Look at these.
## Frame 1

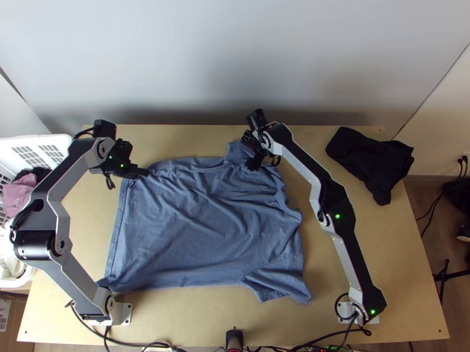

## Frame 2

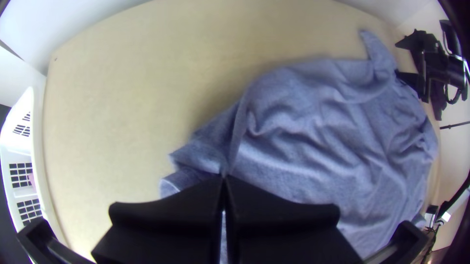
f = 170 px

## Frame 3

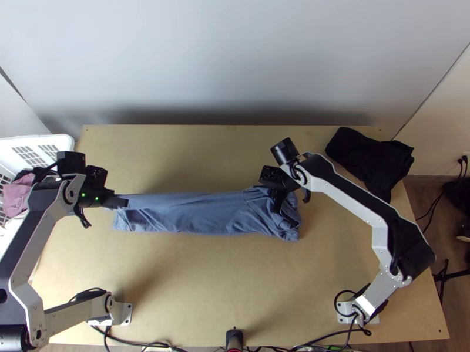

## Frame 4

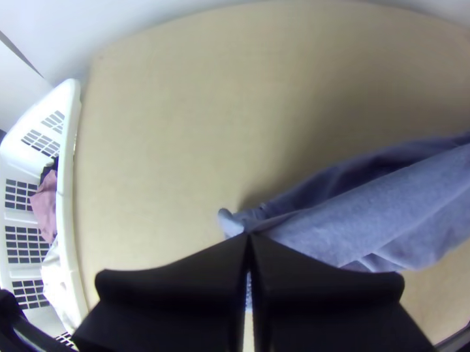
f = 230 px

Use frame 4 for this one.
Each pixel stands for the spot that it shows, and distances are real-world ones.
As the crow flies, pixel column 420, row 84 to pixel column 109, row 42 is 734 mm.
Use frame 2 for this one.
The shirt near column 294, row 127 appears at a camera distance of 166 mm.
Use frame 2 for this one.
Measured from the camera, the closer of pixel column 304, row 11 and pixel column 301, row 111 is pixel column 301, row 111.
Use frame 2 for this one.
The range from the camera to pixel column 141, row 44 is 172 mm.
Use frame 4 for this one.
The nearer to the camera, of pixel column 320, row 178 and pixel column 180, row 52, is pixel column 320, row 178.
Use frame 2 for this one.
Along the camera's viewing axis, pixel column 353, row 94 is 176 mm out.
